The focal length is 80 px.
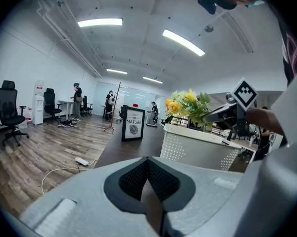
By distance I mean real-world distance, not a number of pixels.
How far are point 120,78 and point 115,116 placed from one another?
2628mm

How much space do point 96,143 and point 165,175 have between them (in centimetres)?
206.6

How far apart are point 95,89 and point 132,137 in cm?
564.4

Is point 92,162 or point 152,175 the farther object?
point 92,162

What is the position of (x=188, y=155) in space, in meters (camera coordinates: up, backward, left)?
(-0.136, -0.244, -0.150)

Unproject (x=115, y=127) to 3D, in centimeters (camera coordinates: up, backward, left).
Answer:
(-38.7, -319.4, 146.8)

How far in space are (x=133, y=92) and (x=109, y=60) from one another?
2.553 metres

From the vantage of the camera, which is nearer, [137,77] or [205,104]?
[205,104]

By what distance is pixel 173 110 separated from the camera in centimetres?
22.8

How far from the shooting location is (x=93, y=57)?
296.4 cm

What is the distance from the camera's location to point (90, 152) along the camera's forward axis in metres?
1.200

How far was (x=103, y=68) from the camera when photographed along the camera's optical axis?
4.165m

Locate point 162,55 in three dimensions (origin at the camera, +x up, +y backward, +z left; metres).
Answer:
(2.968, -2.924, -0.657)

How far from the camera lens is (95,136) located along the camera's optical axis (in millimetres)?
1913

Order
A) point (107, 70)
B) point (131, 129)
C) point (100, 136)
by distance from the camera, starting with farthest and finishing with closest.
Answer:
point (107, 70)
point (100, 136)
point (131, 129)

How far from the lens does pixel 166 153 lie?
268 millimetres

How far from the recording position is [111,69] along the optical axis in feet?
11.976

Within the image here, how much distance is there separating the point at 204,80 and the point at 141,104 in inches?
152.10

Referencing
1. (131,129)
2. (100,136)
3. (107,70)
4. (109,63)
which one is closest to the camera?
(131,129)

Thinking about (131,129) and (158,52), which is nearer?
(131,129)

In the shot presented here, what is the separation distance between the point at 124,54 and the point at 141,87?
7.591 ft

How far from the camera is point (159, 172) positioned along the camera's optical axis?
0.235 feet

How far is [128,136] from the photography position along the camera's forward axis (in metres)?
0.441
